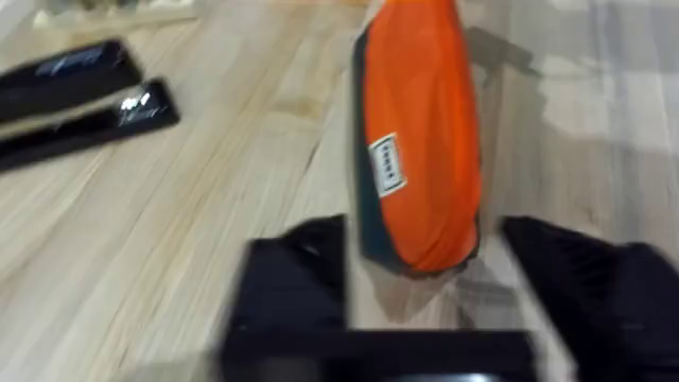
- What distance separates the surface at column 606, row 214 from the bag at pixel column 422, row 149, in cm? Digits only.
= 18.4
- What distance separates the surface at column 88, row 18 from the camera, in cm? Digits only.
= 32.0
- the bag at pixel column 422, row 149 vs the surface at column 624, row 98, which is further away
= surface at column 624, row 98
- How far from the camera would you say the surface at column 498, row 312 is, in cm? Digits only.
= 24.6
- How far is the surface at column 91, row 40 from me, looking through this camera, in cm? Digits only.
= 32.9
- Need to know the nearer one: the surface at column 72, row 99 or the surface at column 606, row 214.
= surface at column 72, row 99
